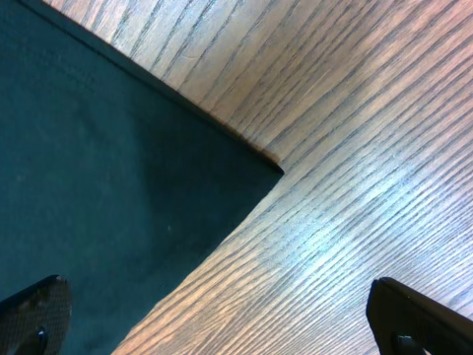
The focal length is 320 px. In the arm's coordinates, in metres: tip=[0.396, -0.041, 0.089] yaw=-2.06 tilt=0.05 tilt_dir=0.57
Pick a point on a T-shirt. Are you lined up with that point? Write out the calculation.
T-shirt: at (35, 148)
Where the gripper would land: (226, 170)
Offset right in the image ≈ -0.112 m
Offset up in the image ≈ 0.011 m
Image right, in the arm's axes = (cos(yaw), sin(yaw)) = (cos(-2.06), sin(-2.06)) = (-0.470, -0.883)
Image up, in the arm's axes = (-sin(yaw), cos(yaw)) = (0.883, -0.470)
Move = offset right × image right + offset up × image up = -0.112 × (-0.470, -0.883) + 0.011 × (0.883, -0.470) = (0.062, 0.094) m
New position = tip + move = (0.396, -0.041) + (0.062, 0.094) = (0.458, 0.053) m
Length of the move = √(0.062² + 0.094²) = 0.113 m
Lined up (within 0.02 m)? 0.113 ≥ 0.02, so no
